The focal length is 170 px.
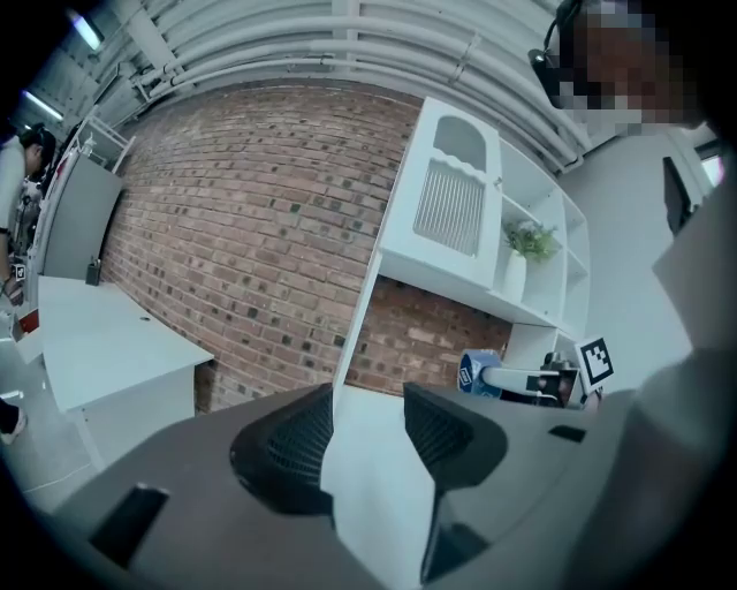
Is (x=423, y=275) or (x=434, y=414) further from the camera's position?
(x=423, y=275)

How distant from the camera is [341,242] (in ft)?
2.293

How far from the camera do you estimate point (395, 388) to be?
70.2cm

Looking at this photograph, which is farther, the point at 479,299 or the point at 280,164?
the point at 280,164

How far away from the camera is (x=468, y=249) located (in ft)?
1.301

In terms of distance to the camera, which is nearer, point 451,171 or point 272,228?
point 451,171

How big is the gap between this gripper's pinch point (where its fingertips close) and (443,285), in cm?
45.2

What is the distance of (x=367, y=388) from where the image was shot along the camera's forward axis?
0.690 metres

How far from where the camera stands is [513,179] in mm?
598

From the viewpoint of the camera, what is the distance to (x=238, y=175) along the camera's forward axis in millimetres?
663

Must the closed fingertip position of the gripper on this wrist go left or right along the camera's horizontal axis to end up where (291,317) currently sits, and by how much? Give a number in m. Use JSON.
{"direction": "left", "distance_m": 0.321}

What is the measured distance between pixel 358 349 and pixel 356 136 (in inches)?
41.55

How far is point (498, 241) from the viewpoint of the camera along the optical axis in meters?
0.401

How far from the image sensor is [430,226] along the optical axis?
1.277 ft

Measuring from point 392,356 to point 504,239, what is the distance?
0.659m

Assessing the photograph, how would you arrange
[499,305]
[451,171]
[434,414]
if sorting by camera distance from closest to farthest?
[434,414] → [451,171] → [499,305]

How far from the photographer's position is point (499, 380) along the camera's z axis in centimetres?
18.3

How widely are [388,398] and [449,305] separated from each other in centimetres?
46.5

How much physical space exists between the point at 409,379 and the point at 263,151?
4.410 feet

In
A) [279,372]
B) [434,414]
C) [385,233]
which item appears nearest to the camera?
[434,414]

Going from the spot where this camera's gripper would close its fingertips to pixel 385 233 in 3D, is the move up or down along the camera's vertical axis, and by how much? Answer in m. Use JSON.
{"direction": "up", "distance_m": 0.191}

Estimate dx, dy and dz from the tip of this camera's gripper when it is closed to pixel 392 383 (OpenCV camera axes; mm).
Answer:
(91, 325, 592)

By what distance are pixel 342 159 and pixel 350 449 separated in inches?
49.79

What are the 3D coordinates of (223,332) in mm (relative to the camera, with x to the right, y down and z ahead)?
(-645, 165, 638)

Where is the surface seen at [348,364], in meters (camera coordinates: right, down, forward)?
(-0.046, 0.155, 0.372)

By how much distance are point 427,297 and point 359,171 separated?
0.664m

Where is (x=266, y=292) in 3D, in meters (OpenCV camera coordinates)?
(-0.425, -0.013, 0.664)
